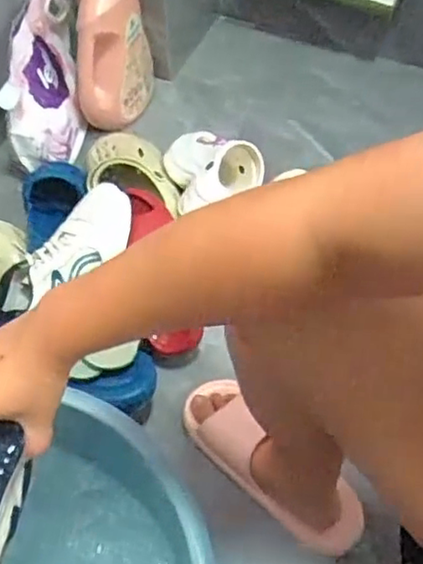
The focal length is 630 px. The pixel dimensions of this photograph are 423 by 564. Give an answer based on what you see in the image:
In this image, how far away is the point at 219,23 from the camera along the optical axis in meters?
1.313

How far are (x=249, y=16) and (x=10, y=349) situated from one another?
1.081m

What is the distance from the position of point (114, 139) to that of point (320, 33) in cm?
53.3

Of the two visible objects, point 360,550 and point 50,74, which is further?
point 50,74

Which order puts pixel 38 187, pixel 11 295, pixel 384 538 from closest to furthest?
pixel 384 538 < pixel 11 295 < pixel 38 187

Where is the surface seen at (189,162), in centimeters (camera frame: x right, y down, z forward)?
(-3.4, -18.9, 98.4)

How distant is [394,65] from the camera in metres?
1.310

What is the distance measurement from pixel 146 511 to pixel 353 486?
244 millimetres

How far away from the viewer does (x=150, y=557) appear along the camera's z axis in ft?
2.431

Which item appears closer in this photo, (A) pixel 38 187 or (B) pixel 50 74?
(A) pixel 38 187

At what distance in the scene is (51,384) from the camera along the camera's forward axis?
1.553ft

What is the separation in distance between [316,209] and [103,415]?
47.0cm

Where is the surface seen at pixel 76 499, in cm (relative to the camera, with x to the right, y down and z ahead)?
(-16.1, 25.8, 76.5)

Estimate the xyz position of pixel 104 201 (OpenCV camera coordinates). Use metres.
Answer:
(-0.147, -0.110, 0.855)

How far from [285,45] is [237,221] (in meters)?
1.070

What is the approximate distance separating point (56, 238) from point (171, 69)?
565 mm

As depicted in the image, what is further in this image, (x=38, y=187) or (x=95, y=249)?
(x=38, y=187)

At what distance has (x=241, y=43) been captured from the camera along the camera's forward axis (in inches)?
51.50

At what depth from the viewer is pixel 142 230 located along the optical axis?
85.7 cm

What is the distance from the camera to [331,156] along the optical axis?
1244 millimetres

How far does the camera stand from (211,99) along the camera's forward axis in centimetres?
125.6

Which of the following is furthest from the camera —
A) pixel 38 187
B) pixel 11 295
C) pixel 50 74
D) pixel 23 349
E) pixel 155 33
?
pixel 155 33

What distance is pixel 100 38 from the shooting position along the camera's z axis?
39.60 inches
